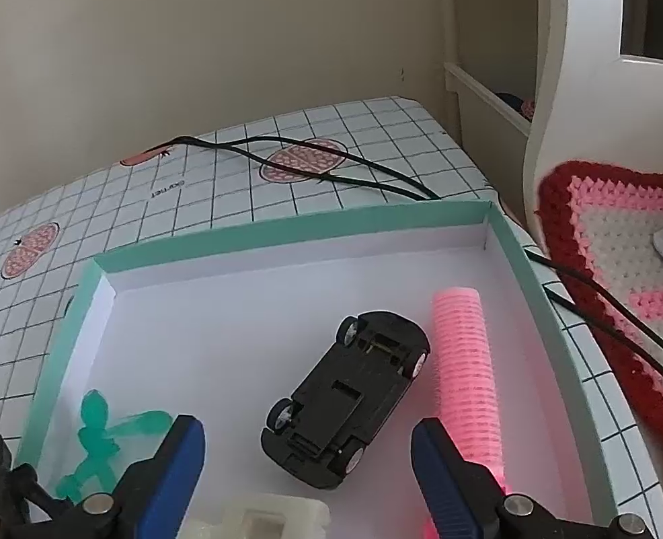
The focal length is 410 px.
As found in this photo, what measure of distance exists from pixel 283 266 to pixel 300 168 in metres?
0.112

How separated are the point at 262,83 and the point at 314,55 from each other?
0.068 metres

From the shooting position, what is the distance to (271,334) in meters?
0.196

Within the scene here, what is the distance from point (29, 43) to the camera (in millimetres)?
334

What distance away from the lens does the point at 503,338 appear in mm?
176

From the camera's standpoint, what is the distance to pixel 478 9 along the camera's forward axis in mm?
385

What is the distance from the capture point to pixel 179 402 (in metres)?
0.174

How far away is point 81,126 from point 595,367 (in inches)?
21.69

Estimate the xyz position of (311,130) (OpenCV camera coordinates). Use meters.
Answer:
(-0.016, -0.124, 0.353)

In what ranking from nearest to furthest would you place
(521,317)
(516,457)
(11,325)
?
(516,457) → (521,317) → (11,325)

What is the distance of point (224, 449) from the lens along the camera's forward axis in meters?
0.156

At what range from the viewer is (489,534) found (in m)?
0.062

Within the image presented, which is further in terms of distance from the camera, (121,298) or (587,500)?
(121,298)

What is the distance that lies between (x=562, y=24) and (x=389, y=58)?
12.52 inches

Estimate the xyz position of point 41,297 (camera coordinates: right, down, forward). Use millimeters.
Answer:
(-214, 15, 252)

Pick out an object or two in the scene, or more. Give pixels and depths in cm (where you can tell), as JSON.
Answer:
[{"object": "teal-rimmed white tray", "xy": [297, 227], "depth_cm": 21.7}, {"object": "pink hair roller", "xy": [465, 371], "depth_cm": 14.1}, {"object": "upside-down black toy car", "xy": [344, 398], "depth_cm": 13.6}, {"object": "black cable", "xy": [345, 180]}]

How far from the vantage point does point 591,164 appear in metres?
0.219

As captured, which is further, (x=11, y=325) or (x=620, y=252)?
(x=11, y=325)
